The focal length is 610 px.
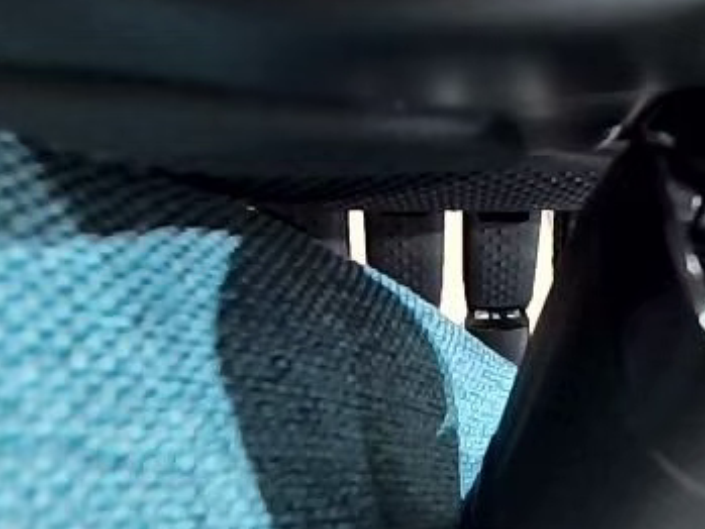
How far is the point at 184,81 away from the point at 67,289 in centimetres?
2.4

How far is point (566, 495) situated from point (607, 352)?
19mm

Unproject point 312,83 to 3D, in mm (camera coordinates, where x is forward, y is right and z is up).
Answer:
(61, -4, 17)

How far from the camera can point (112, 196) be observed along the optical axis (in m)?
0.073

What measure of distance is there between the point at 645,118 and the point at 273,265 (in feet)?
0.152

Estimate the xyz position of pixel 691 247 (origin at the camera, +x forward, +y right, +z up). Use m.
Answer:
(0.059, 0.035, 0.002)

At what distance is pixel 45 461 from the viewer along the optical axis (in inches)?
2.49

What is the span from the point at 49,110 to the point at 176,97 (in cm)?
1.2

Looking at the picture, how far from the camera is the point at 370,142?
0.223 ft

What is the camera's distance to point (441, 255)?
140 millimetres

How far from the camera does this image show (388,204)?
0.083 meters

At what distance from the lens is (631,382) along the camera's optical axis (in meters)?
0.061

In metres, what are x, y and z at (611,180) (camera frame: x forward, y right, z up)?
(0.065, 0.029, 0.010)

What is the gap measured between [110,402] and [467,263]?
0.085 meters

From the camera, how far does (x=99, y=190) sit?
0.237 feet

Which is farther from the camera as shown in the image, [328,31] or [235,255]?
[235,255]

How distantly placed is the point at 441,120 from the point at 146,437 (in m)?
0.045

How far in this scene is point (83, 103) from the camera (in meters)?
0.066

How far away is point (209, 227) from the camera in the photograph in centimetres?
7.8
